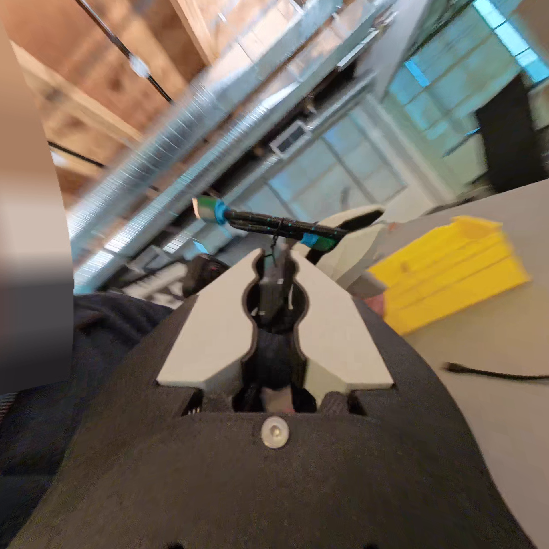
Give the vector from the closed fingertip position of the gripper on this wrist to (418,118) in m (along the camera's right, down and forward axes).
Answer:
(2.914, -3.137, 4.511)

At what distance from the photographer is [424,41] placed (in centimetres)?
422.3

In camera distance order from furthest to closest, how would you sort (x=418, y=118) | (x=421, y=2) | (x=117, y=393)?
(x=418, y=118)
(x=421, y=2)
(x=117, y=393)

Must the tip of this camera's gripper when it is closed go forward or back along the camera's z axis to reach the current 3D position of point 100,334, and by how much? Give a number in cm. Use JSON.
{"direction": "forward", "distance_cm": 13.1}

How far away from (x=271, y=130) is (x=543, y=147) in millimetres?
4379

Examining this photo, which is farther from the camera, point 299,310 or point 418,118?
point 418,118

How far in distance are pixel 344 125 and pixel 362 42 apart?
1795mm

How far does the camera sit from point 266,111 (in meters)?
3.052

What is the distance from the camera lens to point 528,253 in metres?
0.413

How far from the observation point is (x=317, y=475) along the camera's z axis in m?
0.044

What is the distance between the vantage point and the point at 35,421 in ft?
0.611

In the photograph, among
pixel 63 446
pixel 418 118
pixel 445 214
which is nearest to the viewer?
pixel 63 446

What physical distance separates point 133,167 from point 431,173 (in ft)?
16.253

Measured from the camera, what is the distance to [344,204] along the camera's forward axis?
188.69 inches

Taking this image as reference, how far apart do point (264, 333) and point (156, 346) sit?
31.2 centimetres

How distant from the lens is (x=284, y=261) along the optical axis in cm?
21.8

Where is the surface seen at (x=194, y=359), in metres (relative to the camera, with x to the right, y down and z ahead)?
(-0.024, 0.025, 0.069)

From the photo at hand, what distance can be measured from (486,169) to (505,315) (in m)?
1.286

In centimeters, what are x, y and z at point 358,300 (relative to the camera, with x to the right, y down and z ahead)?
(3.4, 1.0, 9.3)

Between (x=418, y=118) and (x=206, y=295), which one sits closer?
(x=206, y=295)

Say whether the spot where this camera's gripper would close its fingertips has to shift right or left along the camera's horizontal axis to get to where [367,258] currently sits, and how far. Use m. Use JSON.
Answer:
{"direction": "right", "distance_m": 0.056}

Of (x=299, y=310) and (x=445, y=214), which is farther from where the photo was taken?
(x=445, y=214)

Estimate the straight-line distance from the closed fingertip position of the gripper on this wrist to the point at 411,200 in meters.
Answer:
5.704

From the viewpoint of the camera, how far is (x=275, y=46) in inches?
93.65

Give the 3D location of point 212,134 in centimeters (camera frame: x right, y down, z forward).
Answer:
(-92.0, -207.1, 340.8)

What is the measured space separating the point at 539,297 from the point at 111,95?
3.481 m

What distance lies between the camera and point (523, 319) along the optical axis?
30.0cm
